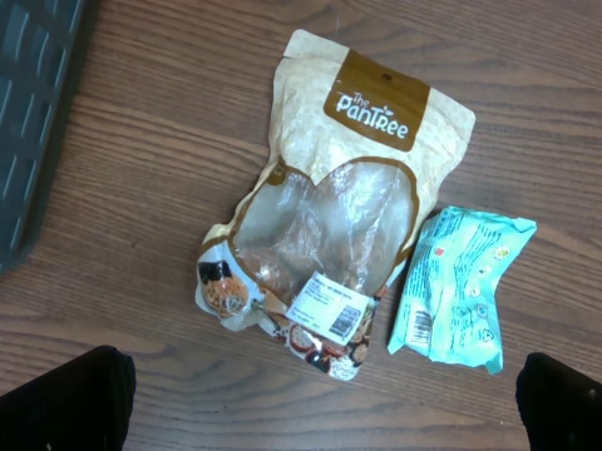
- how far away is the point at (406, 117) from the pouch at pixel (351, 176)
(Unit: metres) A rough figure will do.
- Best guess: 0.06 m.
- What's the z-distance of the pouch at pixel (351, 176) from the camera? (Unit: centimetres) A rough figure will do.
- About 28 cm.
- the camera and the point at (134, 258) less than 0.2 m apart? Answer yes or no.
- no
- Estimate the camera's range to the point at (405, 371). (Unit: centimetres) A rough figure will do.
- Its depth is about 31 cm.
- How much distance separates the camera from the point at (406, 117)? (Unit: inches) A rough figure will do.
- Approximately 11 in.
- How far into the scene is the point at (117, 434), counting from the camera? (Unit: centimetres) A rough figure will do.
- 10 cm, roughly.
